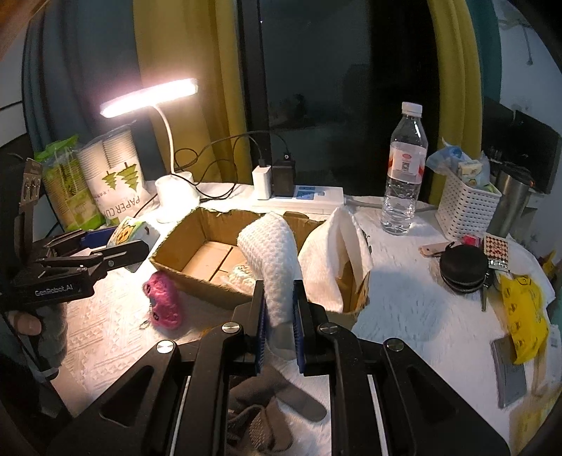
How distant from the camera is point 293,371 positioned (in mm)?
190

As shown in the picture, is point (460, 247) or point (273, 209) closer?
point (460, 247)

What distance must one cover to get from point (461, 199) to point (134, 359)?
54.5 centimetres

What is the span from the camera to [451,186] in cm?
30.2

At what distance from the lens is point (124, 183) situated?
1.287ft

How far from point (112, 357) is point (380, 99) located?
3.504 ft

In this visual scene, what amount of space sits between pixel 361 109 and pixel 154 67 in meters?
0.74

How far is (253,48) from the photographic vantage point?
0.55 meters

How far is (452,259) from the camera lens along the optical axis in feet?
0.78

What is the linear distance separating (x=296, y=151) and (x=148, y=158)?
55.6cm

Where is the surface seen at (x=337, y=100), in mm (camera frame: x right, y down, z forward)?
(230, -492, 702)

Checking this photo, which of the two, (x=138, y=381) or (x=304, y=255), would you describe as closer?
(x=138, y=381)

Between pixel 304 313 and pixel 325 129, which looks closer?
pixel 304 313

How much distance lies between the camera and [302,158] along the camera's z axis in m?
0.84

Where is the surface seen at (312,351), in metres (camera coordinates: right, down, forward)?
(0.013, 0.045, 0.069)

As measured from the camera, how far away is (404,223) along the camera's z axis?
13.06 inches

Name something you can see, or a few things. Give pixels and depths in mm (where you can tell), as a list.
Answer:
- white basket (467, 207)
- paper cup sleeve (116, 179): 374 mm
- lit desk lamp (176, 196): 443 mm
- grey sock (277, 413): 136 mm
- power strip (301, 196): 424 mm
- white paper towel (334, 245): 235 mm

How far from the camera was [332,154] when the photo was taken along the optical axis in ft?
2.73
